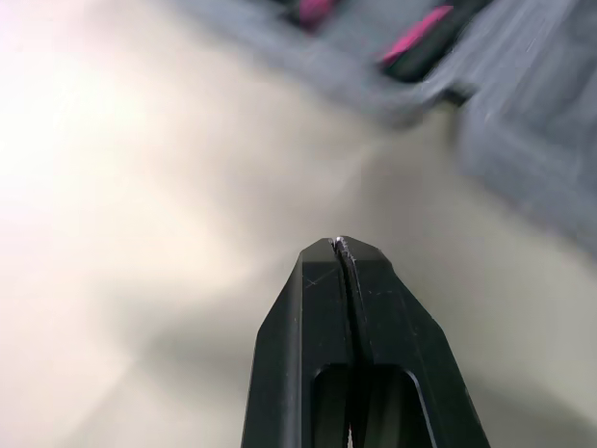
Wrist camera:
When you look at this photo, can you tell me which of the two, the surface at (572, 231) or the surface at (223, 44), is positioned farther away from the camera that took it? Return JSON.
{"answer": "surface at (223, 44)"}
When you look at this photo, can you tell me which of the two, the surface at (445, 340) or the surface at (384, 197), is positioned farther away from the camera that took it? Return JSON.
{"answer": "surface at (384, 197)"}
Report the depth value at the surface at (394, 183). Measure in mm. Return JSON.
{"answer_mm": 108}
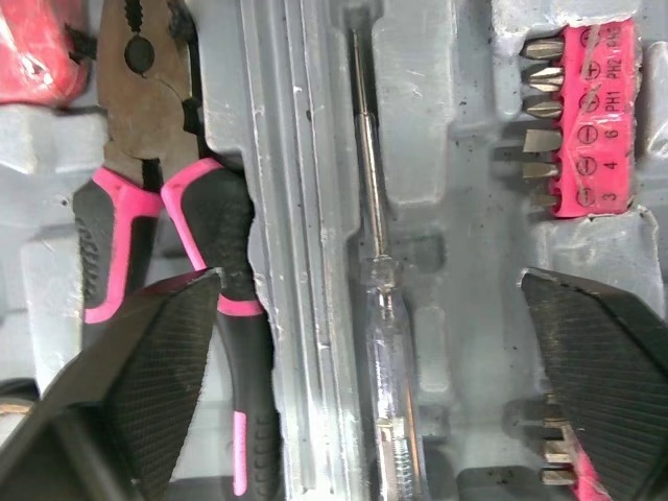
Report the depth value at the surface at (90, 188). Measure in mm. Return JSON.
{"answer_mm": 109}
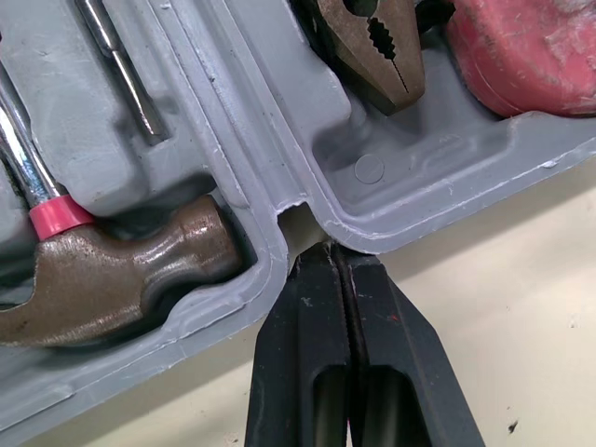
Report the depth value at the surface at (142, 260). Measure in mm. Return JSON.
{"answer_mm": 85}
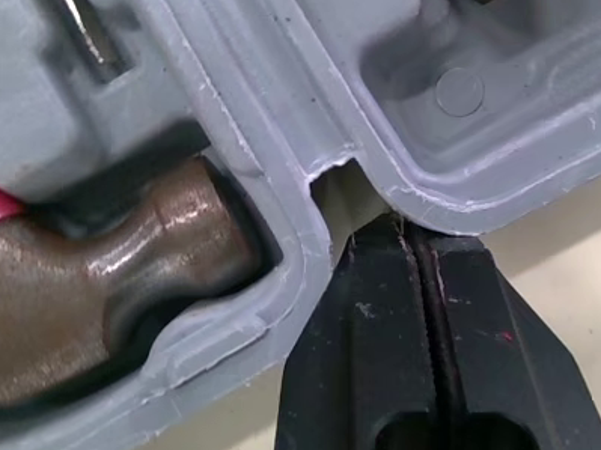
Report the depth value at the surface at (408, 152). Measure in mm. Return JSON.
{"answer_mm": 93}
